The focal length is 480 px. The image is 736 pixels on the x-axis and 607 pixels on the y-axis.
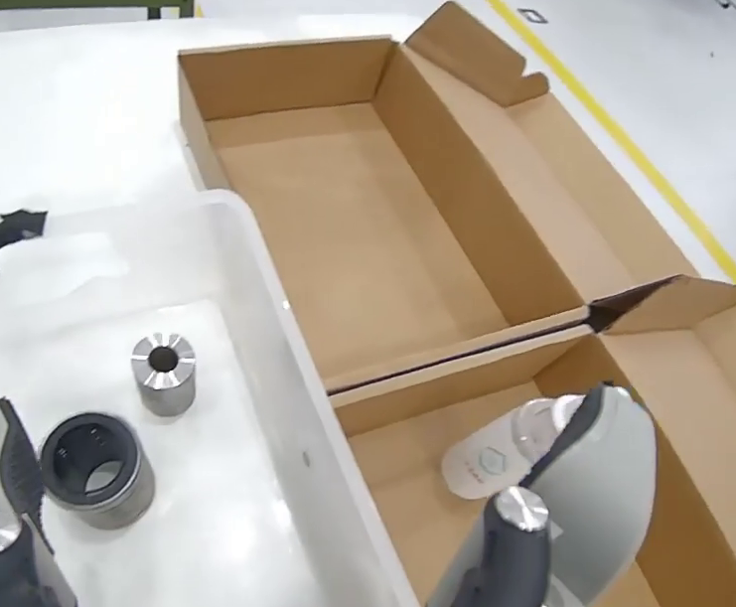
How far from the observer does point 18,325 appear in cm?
28.4

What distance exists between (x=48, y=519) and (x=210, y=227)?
203 millimetres

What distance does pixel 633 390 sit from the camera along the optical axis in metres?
0.33

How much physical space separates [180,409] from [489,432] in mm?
193

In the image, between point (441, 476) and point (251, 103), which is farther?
point (251, 103)

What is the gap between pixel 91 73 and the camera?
45.1 centimetres

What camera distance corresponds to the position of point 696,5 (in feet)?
9.37

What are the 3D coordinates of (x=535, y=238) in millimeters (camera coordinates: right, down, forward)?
(123, -47, 388)

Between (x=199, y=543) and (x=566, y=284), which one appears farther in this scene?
(x=566, y=284)

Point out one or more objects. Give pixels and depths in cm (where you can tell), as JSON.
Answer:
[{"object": "black ring", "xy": [96, 470]}, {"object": "small white bottle", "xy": [499, 457], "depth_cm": 27.0}, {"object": "silver cylinder", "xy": [163, 375], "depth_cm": 25.8}]

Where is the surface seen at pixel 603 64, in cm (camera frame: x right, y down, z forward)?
(91.1, -93.4, 210.5)

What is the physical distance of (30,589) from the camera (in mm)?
61

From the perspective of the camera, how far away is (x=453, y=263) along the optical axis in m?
0.44

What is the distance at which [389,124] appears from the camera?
0.51 metres

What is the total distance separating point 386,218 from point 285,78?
0.533ft

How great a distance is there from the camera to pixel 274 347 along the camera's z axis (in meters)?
0.27

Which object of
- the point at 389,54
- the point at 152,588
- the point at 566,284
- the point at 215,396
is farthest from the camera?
the point at 389,54

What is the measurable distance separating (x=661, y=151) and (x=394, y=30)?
1573 mm
